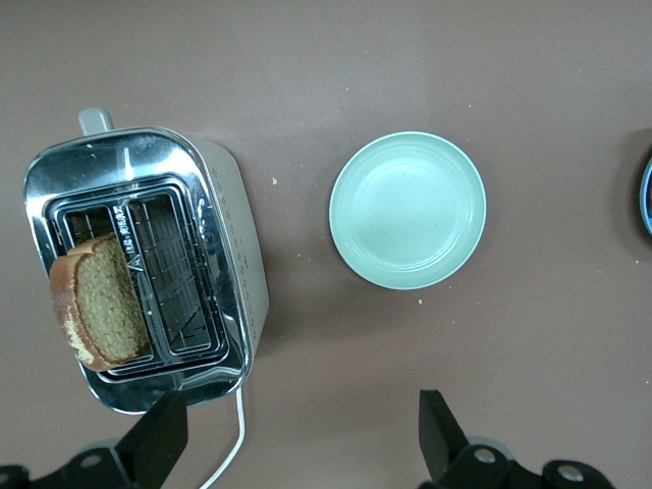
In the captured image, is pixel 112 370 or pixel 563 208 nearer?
pixel 112 370

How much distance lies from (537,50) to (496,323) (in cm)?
36.1

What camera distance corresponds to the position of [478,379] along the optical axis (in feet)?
1.88

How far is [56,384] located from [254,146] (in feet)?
1.39

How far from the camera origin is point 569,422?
596mm

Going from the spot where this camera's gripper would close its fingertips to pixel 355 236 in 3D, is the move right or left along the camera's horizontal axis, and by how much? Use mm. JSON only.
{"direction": "right", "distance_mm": 44}

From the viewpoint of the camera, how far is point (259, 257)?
48.5 cm

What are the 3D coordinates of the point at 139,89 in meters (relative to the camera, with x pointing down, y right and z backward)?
(-0.193, -0.229, -0.473)

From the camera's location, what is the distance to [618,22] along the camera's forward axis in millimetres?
488

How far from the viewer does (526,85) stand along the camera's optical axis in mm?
496

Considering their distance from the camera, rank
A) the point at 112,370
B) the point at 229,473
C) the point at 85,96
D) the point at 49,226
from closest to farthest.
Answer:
the point at 49,226 < the point at 112,370 < the point at 85,96 < the point at 229,473

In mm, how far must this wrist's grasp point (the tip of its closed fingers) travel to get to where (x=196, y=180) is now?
219

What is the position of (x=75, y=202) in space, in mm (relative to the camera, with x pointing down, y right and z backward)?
(-38, -206, -318)

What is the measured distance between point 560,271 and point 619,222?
4.04 inches

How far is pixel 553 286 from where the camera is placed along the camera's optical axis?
552mm

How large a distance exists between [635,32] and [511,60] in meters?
0.16

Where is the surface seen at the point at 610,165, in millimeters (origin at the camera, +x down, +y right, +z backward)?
(-111, 376, -522)

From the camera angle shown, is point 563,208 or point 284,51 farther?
point 563,208

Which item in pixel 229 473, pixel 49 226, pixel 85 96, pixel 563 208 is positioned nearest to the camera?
pixel 49 226

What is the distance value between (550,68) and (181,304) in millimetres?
517

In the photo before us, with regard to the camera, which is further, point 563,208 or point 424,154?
point 563,208

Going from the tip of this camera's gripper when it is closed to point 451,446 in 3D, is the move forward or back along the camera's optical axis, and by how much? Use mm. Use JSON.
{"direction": "back", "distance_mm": 51}

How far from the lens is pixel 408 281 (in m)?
0.52

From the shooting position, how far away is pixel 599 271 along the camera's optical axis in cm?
55.1

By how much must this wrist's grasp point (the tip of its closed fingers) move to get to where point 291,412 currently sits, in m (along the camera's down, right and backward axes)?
(0.173, -0.043, -0.403)

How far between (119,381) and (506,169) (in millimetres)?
503

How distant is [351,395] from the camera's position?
0.57 m
